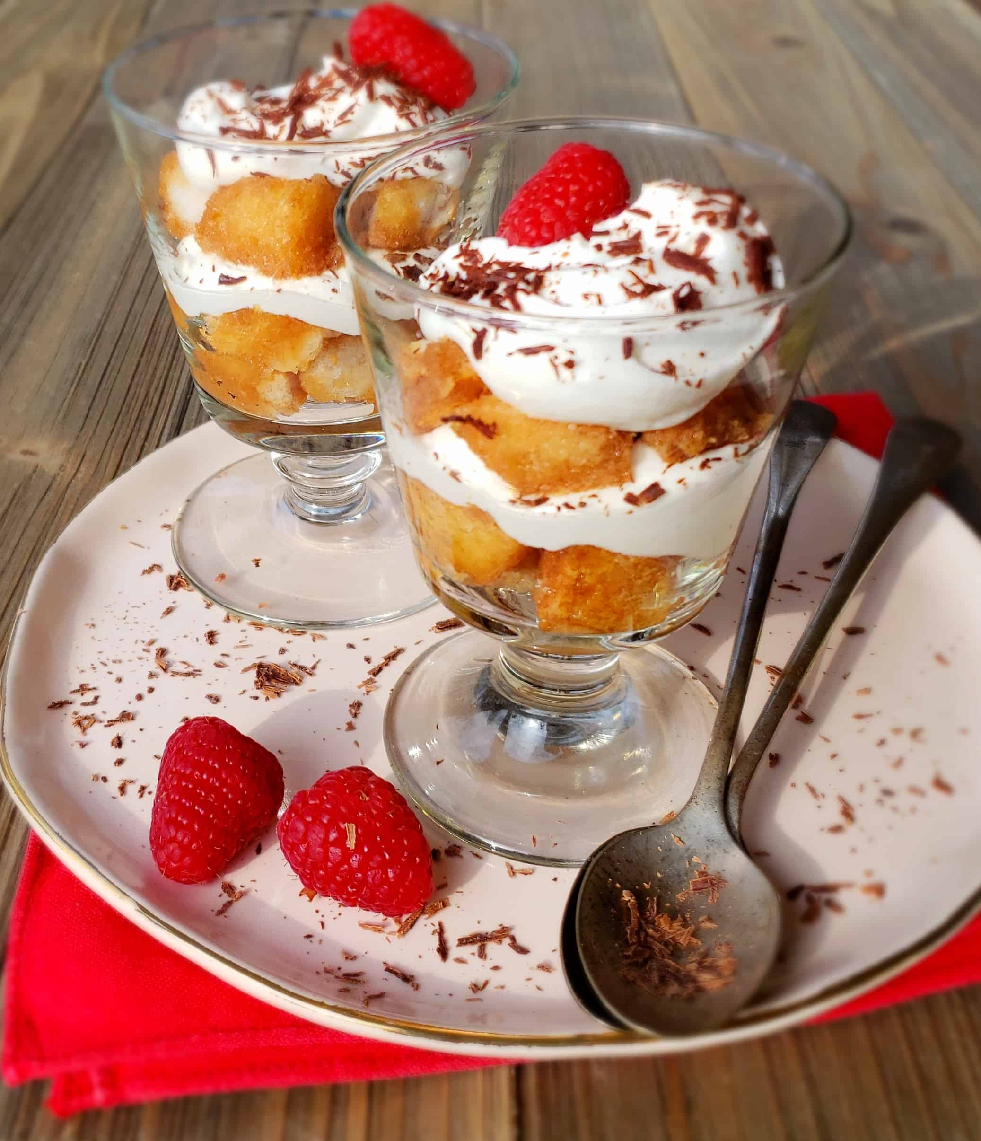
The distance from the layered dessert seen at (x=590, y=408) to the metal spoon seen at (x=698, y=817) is 0.080 meters.
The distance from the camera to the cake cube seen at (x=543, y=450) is 0.239 meters.
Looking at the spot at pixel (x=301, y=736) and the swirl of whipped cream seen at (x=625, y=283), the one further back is the spot at pixel (x=301, y=736).
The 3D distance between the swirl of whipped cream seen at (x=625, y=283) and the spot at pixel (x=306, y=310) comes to 0.086 meters.
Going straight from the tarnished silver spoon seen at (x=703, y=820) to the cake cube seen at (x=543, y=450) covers 0.075 meters.
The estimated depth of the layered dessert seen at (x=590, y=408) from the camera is 0.233 meters.
